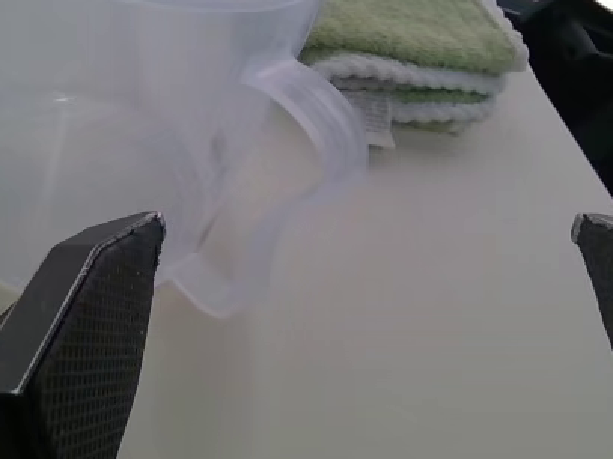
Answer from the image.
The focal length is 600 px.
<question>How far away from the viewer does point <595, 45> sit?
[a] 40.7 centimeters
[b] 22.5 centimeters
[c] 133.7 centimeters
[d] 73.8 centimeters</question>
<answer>d</answer>
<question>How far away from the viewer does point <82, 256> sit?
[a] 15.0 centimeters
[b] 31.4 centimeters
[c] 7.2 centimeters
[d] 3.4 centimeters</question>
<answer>c</answer>
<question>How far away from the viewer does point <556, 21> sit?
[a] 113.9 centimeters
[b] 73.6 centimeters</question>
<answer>b</answer>
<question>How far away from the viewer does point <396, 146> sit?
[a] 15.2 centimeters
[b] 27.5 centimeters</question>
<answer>b</answer>
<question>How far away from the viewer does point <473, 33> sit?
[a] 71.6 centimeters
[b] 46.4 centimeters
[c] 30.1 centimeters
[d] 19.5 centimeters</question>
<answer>c</answer>
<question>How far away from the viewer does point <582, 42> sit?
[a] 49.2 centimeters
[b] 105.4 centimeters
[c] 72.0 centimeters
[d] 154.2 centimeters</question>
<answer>c</answer>
